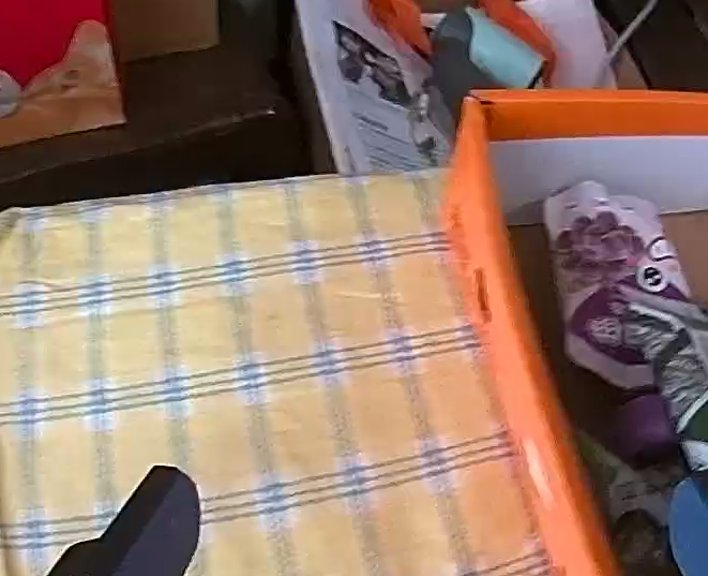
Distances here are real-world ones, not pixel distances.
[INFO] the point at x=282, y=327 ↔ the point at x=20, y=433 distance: 11.0 cm
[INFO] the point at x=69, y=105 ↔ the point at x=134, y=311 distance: 35.3 cm
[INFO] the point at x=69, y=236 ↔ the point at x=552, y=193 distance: 20.7 cm
